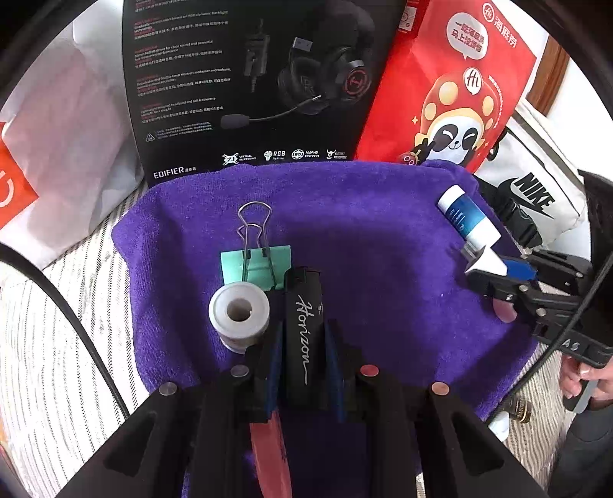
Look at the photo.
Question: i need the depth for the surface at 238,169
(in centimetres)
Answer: That's 15.0 cm.

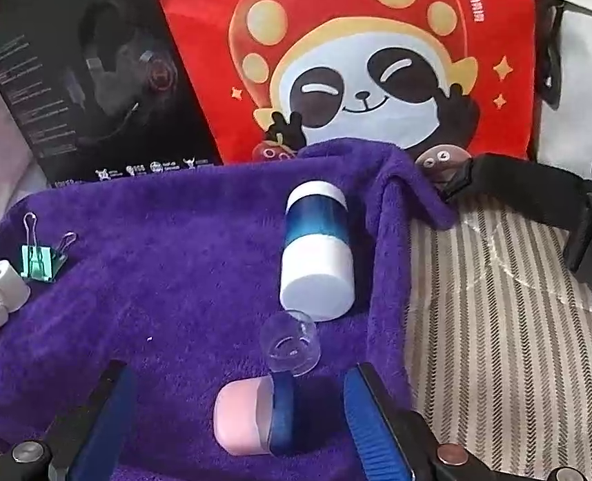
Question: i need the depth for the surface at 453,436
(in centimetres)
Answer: That's 15.7 cm.

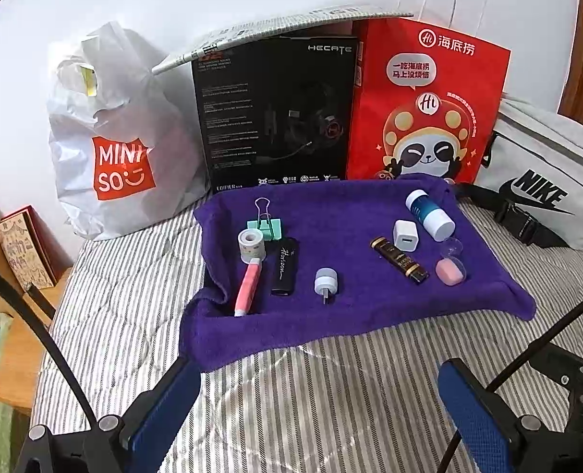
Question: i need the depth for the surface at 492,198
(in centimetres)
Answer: That's 41.1 cm.

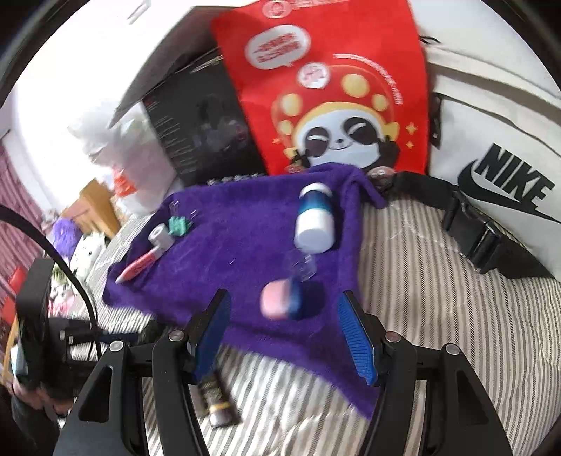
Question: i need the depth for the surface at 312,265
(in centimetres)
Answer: That's 20.4 cm.

